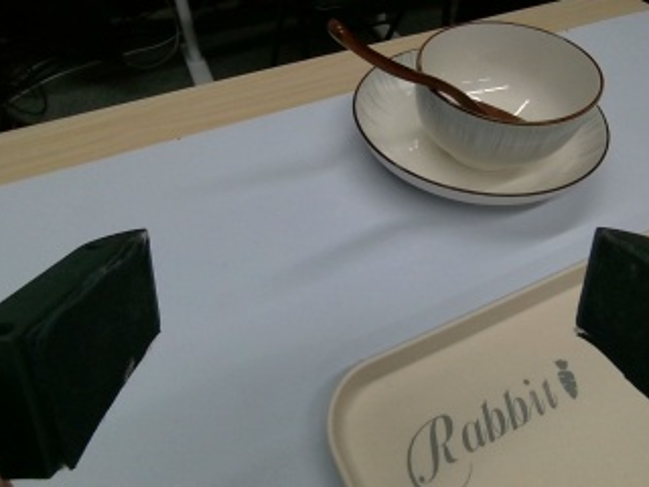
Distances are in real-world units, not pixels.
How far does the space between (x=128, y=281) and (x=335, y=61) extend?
1.410ft

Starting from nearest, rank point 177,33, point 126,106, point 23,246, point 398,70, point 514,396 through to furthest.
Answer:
point 514,396 < point 398,70 < point 23,246 < point 126,106 < point 177,33

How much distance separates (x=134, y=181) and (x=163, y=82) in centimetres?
147.2

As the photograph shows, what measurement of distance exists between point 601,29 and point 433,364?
42.4 centimetres

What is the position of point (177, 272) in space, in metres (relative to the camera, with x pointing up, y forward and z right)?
(-0.017, 0.263, -0.087)

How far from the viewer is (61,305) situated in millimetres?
65

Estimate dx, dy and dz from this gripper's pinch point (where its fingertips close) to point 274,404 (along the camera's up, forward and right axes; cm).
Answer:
(-7.7, 10.4, -3.7)

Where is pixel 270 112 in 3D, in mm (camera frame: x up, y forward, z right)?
(120, 406, -49)

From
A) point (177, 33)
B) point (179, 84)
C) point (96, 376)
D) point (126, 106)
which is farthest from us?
point (177, 33)

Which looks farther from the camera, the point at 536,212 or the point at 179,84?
the point at 179,84

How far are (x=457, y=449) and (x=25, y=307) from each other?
19.0 centimetres

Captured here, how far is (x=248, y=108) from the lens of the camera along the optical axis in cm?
41.0

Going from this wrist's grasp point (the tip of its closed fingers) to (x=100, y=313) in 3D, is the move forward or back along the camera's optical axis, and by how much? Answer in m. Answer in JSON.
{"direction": "back", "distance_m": 0.038}

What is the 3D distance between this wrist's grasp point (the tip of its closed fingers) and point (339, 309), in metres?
0.142

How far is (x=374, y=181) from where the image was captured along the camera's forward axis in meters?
0.314

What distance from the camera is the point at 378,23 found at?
1.607 meters

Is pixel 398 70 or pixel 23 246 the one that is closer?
pixel 398 70

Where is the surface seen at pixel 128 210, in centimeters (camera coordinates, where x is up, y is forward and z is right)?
(2.2, 29.8, -13.1)

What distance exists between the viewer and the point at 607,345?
0.086 meters

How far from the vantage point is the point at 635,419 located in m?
0.206

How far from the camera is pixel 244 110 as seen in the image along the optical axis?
40.9 cm

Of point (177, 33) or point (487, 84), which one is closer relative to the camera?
point (487, 84)

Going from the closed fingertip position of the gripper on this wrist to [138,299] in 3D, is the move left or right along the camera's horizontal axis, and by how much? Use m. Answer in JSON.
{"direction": "left", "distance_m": 0.049}

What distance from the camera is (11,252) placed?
273mm

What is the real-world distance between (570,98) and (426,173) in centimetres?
10.4

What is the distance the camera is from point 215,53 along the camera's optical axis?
66.77 inches

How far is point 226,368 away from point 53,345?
0.563 ft
